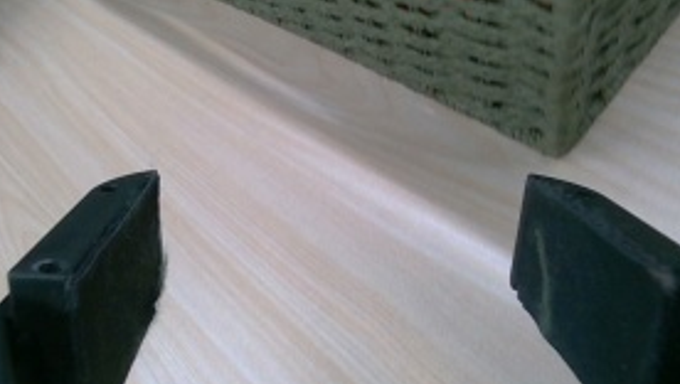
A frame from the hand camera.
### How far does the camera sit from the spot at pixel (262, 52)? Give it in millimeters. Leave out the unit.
294

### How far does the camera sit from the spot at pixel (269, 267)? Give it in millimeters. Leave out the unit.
232

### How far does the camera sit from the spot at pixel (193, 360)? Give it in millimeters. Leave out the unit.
222

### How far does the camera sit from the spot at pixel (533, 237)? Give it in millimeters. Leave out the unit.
98

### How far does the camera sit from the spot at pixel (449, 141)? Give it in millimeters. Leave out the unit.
234

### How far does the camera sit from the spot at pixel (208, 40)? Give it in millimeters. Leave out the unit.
313

